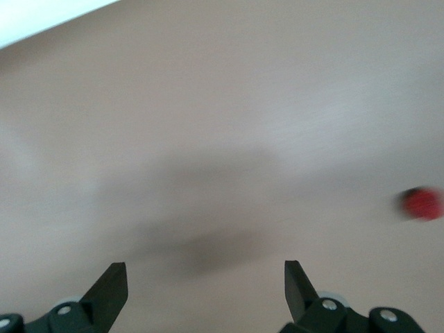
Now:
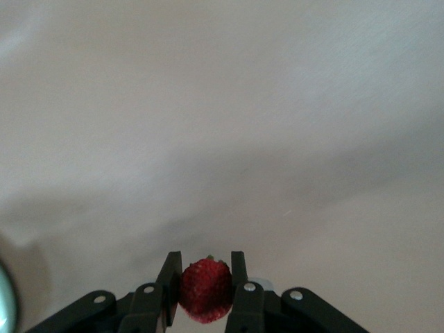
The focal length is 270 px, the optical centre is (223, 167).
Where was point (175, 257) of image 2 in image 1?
on the gripper
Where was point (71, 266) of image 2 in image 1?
out of view
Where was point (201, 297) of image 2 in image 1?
out of view
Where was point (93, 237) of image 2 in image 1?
out of view
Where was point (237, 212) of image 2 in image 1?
out of view
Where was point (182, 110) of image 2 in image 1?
[47, 269]
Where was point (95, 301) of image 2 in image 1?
on the gripper
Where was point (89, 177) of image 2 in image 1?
out of view
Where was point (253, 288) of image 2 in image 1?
on the gripper
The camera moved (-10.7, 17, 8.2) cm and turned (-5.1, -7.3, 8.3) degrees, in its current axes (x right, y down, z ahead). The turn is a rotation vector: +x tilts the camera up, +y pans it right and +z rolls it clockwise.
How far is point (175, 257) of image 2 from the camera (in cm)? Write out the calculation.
In image 1: it moves with the camera, so can't triangulate
Depth by eye ~ 14.9 cm
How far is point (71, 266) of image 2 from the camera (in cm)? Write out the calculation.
In image 1: out of view, so can't triangulate
Depth by eye ~ 32.1 cm
